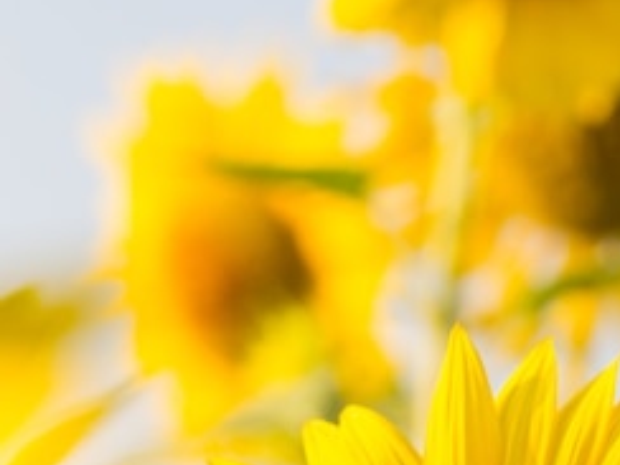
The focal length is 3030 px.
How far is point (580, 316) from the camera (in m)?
1.502
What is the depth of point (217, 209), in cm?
140.9
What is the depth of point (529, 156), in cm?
145.2
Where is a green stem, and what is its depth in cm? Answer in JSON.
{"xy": [445, 240], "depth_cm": 117.7}
